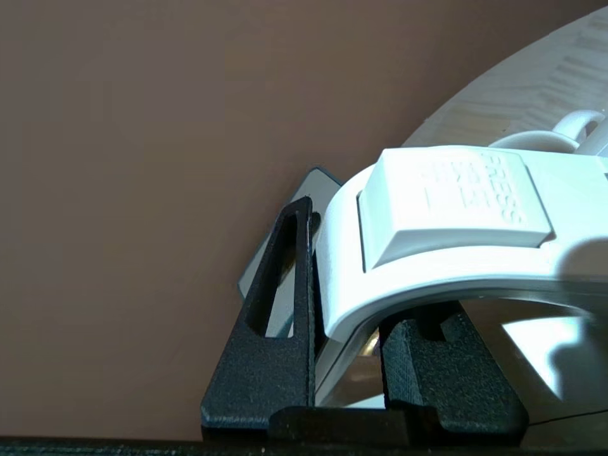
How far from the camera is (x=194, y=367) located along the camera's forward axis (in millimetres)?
508

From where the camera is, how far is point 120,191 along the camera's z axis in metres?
0.380

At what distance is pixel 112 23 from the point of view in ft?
1.065

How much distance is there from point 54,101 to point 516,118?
0.436 metres

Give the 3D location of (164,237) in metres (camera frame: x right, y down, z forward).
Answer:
(-0.142, 0.010, 0.420)

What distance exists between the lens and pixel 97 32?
32.2cm

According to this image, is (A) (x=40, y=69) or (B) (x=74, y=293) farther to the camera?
(B) (x=74, y=293)

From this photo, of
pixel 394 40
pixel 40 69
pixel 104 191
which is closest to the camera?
pixel 40 69

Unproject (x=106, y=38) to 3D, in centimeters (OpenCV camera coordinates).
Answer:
(-15.6, -14.9, 32.6)

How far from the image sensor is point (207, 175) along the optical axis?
1.355ft

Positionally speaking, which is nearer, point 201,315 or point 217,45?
point 217,45

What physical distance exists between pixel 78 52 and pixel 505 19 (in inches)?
18.54

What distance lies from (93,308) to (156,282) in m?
0.065

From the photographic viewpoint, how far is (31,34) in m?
0.304

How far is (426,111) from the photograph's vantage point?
506mm

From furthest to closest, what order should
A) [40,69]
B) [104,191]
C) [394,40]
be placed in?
[394,40] → [104,191] → [40,69]

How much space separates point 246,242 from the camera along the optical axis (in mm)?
466

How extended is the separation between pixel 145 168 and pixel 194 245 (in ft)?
0.321

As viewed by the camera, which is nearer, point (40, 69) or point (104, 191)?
point (40, 69)

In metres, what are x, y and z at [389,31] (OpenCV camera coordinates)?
(0.089, -0.207, 0.437)

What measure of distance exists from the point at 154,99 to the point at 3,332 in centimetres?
26.0

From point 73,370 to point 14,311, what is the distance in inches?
3.71

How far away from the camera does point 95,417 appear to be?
0.474m
